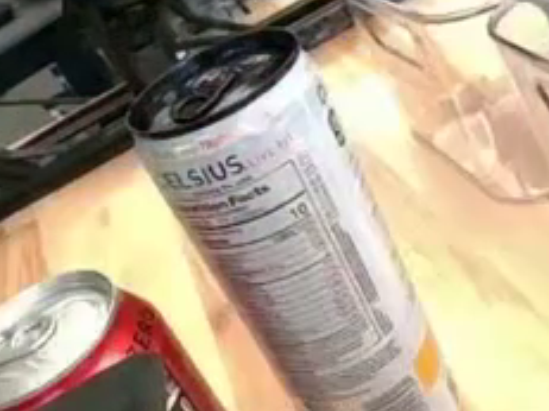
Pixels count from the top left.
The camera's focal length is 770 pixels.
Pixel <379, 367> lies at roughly 25 centimetres from the camera.
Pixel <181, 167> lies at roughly 21 centimetres from the camera.
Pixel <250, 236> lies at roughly 22 centimetres from the camera.
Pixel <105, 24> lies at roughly 63 centimetres from the camera.
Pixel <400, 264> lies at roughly 25 centimetres from the camera.
